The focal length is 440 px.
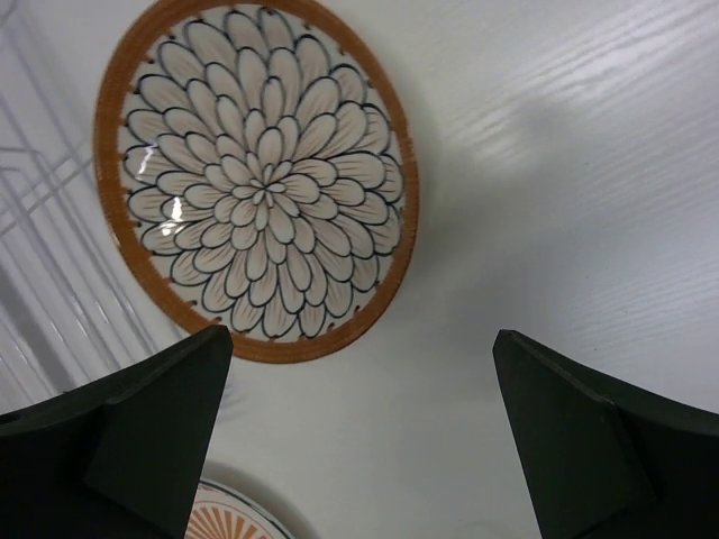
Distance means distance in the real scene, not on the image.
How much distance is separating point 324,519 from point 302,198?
247 mm

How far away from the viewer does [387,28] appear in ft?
0.717

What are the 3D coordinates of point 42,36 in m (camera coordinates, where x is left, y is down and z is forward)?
(0.217, -0.159, 0.292)

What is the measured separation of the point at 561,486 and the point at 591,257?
0.148 m

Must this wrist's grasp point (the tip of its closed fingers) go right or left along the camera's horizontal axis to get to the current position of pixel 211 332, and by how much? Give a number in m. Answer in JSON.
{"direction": "left", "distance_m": 0.046}

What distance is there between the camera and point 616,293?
8.64 inches

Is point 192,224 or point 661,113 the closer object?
point 661,113

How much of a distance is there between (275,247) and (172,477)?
0.184 meters

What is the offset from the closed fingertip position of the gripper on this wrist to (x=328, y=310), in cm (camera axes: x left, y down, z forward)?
(2.0, -0.1, 11.4)

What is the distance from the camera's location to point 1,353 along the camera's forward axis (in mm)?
424

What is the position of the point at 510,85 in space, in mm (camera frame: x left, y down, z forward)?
(-67, -90, 208)

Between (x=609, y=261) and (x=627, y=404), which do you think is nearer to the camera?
(x=627, y=404)

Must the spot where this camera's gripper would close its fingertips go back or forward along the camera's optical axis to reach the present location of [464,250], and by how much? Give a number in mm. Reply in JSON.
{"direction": "forward", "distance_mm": 91}

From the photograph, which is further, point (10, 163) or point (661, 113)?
point (10, 163)

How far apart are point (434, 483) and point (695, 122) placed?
9.82 inches

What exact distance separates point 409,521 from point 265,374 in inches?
5.73

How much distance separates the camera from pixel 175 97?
25.6 cm

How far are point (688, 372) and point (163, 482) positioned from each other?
0.783 ft

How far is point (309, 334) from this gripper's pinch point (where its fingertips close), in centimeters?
12.0

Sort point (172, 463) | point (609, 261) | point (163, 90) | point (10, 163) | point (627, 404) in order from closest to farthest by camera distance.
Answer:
point (627, 404) → point (172, 463) → point (609, 261) → point (163, 90) → point (10, 163)

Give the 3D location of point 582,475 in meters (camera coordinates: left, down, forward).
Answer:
(-0.044, 0.041, 0.090)

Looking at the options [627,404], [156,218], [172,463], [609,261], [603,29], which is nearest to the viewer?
[627,404]

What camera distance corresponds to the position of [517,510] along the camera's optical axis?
0.908 ft

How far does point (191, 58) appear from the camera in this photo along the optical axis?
24.1 centimetres

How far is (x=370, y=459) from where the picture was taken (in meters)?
0.306

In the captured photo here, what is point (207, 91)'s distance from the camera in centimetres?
25.6

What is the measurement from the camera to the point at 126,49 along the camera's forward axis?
0.771 ft
